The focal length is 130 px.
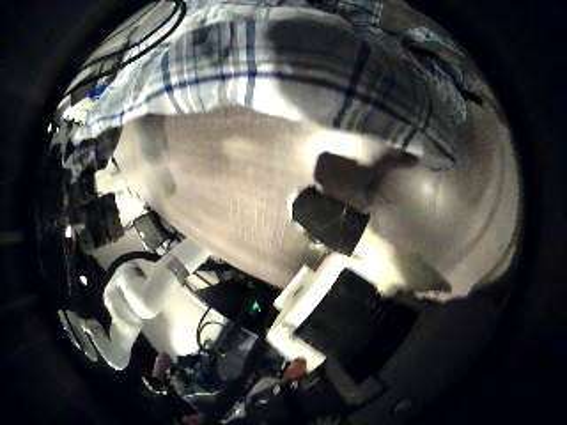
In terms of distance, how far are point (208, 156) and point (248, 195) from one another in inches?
2.38

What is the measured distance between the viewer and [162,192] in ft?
0.733

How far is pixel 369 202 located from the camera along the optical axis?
0.272 feet

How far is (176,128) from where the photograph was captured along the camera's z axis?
122 mm

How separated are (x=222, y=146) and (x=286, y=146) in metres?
0.062

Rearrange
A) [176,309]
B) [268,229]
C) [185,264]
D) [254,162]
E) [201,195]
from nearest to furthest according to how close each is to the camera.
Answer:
[254,162] → [268,229] → [201,195] → [185,264] → [176,309]

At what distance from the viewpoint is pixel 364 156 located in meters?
0.071

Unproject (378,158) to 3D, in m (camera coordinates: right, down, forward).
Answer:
(0.062, -0.031, 0.067)

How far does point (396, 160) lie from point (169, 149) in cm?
25.0

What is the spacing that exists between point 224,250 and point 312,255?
0.152m

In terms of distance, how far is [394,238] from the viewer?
8.5 cm

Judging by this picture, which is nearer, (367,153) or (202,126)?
(367,153)

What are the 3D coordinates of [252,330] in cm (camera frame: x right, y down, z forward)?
(-7.1, 33.1, 28.0)

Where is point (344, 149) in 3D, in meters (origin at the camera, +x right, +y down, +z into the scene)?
(0.041, -0.037, 0.074)

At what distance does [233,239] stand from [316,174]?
0.144 metres

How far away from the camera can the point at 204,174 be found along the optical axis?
0.138 m

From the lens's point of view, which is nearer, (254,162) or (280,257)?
(254,162)

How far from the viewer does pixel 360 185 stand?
8.0 cm

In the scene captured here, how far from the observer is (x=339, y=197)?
9.1 centimetres

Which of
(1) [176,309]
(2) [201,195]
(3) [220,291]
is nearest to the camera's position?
(2) [201,195]

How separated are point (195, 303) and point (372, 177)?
17.054 ft

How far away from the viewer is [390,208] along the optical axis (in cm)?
7.7

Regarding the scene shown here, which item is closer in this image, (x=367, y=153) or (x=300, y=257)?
(x=367, y=153)
